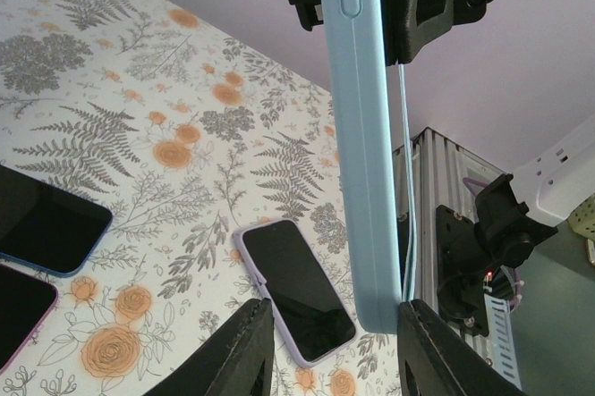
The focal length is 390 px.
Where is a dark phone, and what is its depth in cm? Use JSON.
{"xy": [2, 301], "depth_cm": 27.3}
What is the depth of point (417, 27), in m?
0.131
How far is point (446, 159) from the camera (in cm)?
72.9
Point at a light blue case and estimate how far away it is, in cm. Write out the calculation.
Pixel: (344, 3)
Opposite edges: (339, 151), (391, 147)
Span in pixels = √((391 - 339)² + (151 - 147)²) = 52 px
Physical span ≈ 1.1 cm
Distance from the camera = focal length · physical span / span in pixels = 390 · 1.1 / 52 = 8.3 cm
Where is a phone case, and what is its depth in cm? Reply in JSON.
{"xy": [302, 362], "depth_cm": 35.2}
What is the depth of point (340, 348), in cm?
38.1
